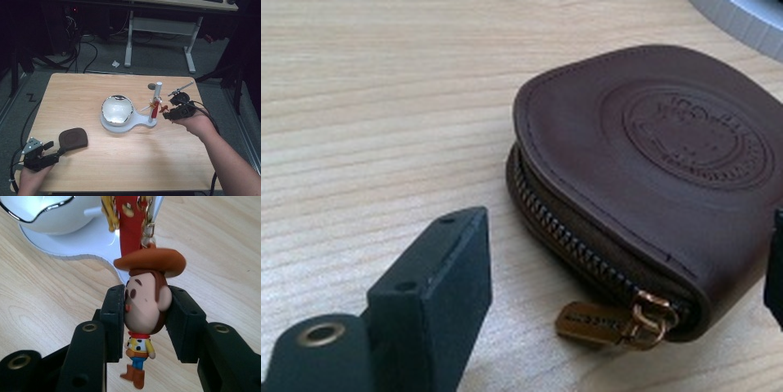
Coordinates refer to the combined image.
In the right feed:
Operator: Say whether the spot at 674,167 is located less than 6.2 cm from the camera that shot this. Write 1 for yes and 0 for no.
Robot: 0
Operator: What is the true 3D distance from the spot at 674,167 to the spot at 726,257?
Robot: Estimated: 3.0 cm.
Operator: What is the direct line distance between the brown zip pouch at 678,171 and the spot at 337,259?
Robot: Approximately 9.6 cm.
Operator: How far away from the viewer does the spot at 726,257 sit?
Robot: 10.8 cm.
Operator: Give the depth of the brown zip pouch at 678,171 relative to the camera.
Robot: The brown zip pouch at 678,171 sits about 12.6 cm away.
